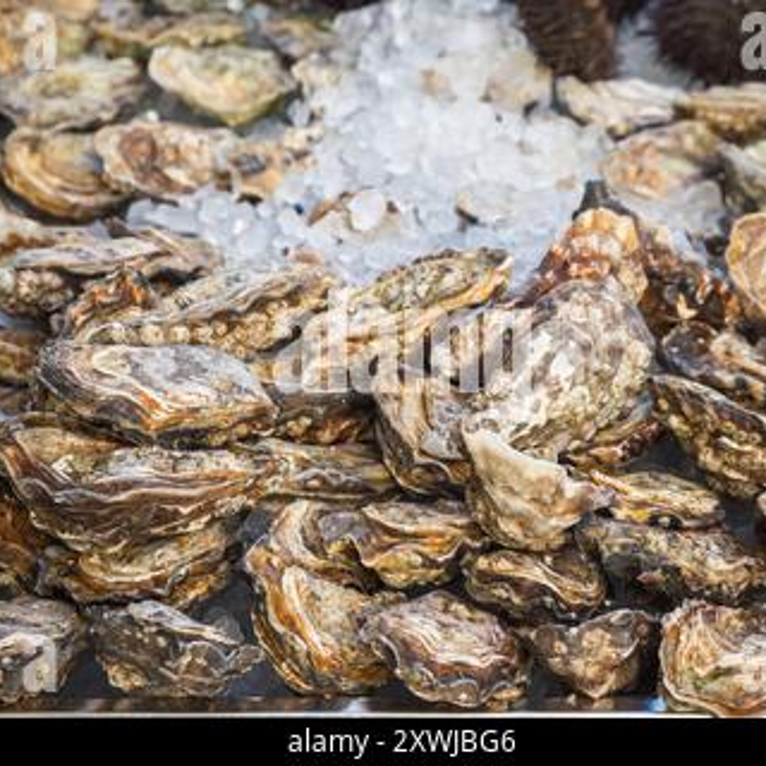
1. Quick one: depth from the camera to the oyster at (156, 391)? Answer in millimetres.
approximately 876 mm
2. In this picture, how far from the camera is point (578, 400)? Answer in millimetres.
approximately 900 mm
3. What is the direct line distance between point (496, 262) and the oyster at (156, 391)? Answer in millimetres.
approximately 175 mm
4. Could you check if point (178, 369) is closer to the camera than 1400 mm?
yes
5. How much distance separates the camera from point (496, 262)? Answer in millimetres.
approximately 955 mm
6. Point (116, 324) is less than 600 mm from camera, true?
no
